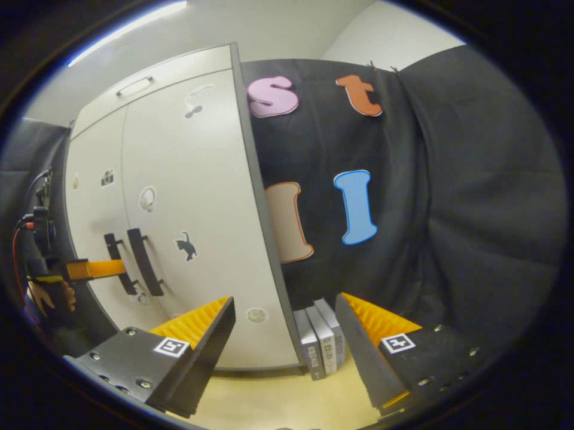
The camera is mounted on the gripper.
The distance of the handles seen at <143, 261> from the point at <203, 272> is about 11 centimeters.
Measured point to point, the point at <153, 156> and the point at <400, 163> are 74 centimeters apart.
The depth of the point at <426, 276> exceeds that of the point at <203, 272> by 38 centimeters.
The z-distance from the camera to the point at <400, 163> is 60 centimeters.
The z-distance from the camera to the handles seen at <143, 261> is 25 centimeters.
